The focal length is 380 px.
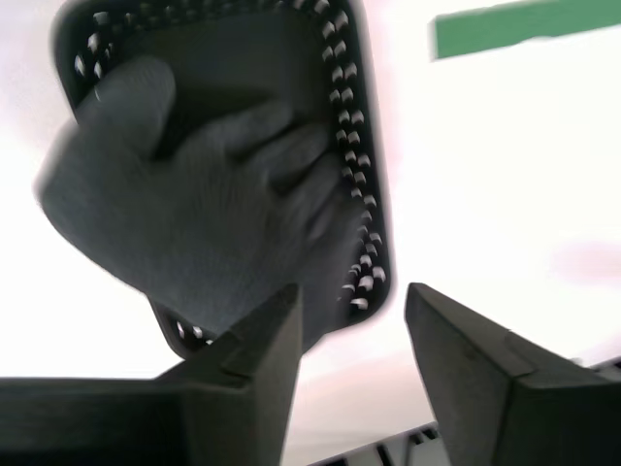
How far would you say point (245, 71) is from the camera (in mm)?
216

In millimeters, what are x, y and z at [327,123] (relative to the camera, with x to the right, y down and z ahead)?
(9, -66, 227)

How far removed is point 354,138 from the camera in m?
0.221

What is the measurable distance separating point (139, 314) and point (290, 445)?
0.171 meters

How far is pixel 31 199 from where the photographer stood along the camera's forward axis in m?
0.228

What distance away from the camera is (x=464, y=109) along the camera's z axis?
0.263m

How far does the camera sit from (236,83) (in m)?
0.216

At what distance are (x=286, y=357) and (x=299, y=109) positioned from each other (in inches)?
6.94

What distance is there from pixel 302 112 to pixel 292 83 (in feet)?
0.057

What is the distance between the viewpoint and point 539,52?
0.864 feet

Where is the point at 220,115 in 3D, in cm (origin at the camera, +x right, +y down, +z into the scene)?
(-5.2, -6.8, 21.6)

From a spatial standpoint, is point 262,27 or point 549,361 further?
point 262,27

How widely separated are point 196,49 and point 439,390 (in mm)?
208

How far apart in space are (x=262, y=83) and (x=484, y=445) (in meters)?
0.205

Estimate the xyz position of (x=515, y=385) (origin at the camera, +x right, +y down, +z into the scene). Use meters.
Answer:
(0.030, 0.023, 0.056)

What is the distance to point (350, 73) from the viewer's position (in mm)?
211

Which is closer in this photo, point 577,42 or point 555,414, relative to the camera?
point 555,414

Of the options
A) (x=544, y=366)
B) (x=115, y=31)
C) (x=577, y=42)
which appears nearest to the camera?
(x=544, y=366)

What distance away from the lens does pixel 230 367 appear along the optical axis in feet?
0.192

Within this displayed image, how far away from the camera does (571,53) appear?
0.267 metres

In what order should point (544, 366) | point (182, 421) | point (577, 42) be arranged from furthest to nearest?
point (577, 42)
point (544, 366)
point (182, 421)

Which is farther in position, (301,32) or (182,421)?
(301,32)

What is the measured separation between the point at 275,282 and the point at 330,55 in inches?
5.23
